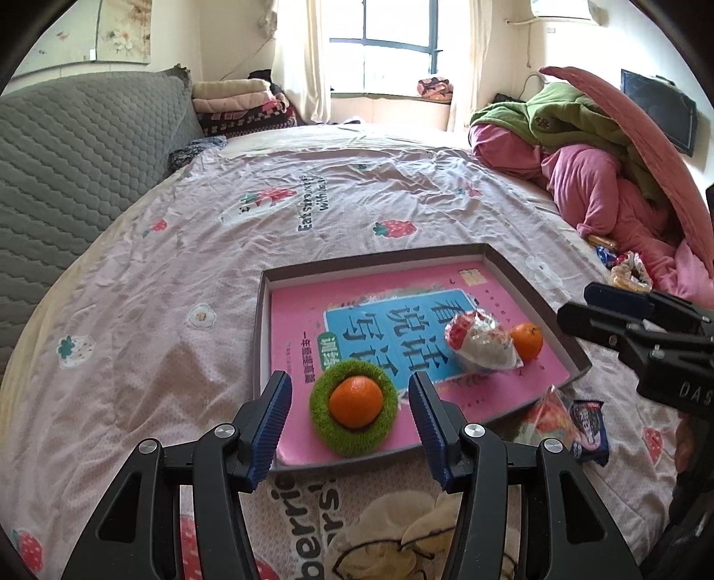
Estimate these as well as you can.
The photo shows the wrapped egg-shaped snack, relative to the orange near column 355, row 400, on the right.
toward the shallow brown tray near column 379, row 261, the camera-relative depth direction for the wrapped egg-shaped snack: farther
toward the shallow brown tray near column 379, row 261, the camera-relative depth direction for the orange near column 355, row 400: farther
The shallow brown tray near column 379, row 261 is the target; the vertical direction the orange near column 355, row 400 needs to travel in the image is up.
